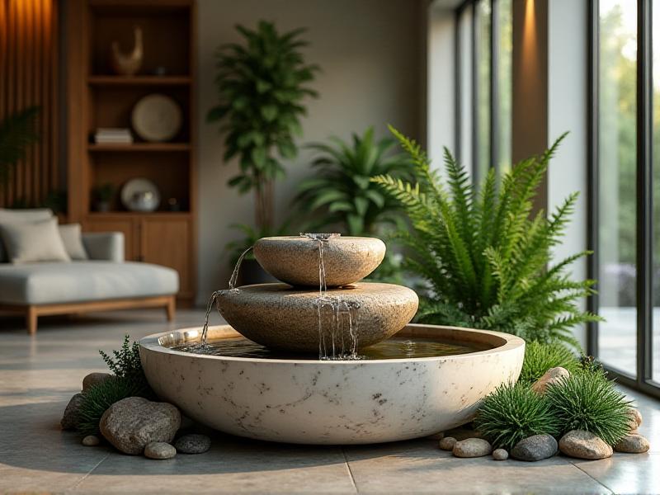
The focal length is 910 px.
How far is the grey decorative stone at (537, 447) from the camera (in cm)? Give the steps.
Edges: (509, 453), (557, 442)
Physical size ≈ 14.4 cm
Size in the image = √((557 - 509)² + (453 - 442)²) = 49 px
Distance from the camera = focal length · physical size / size in the image = 910 · 14.4 / 49 = 267.4 cm
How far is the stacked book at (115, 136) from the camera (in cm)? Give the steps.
Edges: (93, 136), (132, 136)
Physical size ≈ 33.8 cm
Size in the image = 132 - 93 = 39 px
Distance from the camera = focal length · physical size / size in the image = 910 · 33.8 / 39 = 788.7 cm
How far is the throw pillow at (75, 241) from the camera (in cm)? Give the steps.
Edges: (69, 223), (77, 260)
Physical size ≈ 28.4 cm
Size in the image = √((77 - 69)² + (260 - 223)²) = 38 px
Distance from the camera = focal length · physical size / size in the image = 910 · 28.4 / 38 = 680.1 cm
